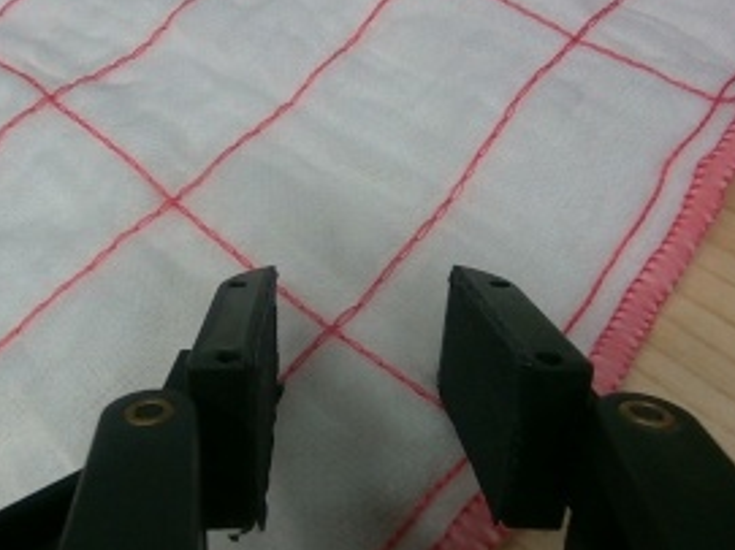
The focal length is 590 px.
The point at x=14, y=228 is at a depth of 0.127 metres.
The point at x=14, y=228 lies at a distance from the point at x=248, y=142 of about 0.058 metres.
The straight-line distance between the point at x=169, y=331 and the point at x=576, y=386 is 0.078 metres.
From the viewpoint, the point at x=614, y=318 is farther than the point at x=576, y=386 by approximately 0.052 metres.
The estimated distance from the point at x=665, y=280 to the point at x=150, y=310 is 0.105 metres.
The point at x=169, y=331 lies at roughly 0.115 metres from the camera.
Of the point at x=150, y=310 and the point at x=248, y=142, the camera is closer to the point at x=150, y=310.
Seen from the camera, the point at x=665, y=280 lies at a depth of 0.125 metres.
